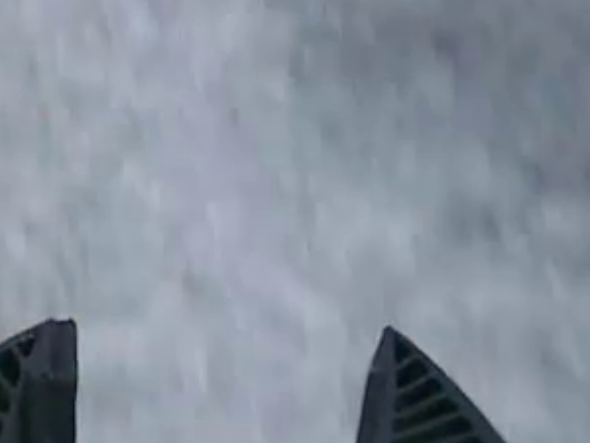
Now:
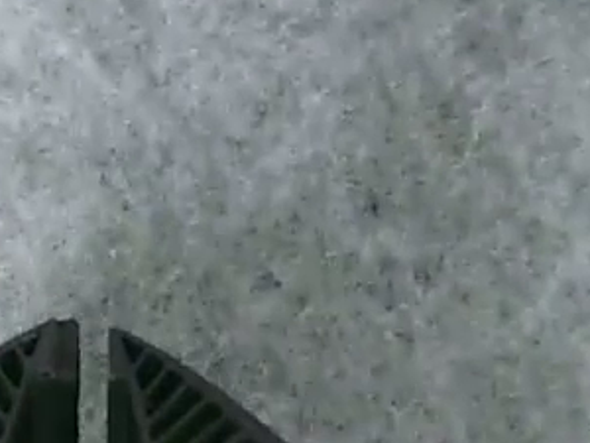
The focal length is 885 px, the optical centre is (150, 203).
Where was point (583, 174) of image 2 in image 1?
out of view
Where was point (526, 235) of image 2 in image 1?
out of view
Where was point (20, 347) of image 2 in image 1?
on the gripper
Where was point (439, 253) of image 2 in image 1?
out of view
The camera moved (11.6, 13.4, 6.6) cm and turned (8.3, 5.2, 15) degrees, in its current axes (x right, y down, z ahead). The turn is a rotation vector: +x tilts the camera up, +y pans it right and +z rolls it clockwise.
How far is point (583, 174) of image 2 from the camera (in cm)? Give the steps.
In image 1: out of view, so can't triangulate
Estimated depth ≈ 14.0 cm
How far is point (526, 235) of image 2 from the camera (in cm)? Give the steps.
In image 1: out of view, so can't triangulate
Estimated depth ≈ 13.9 cm
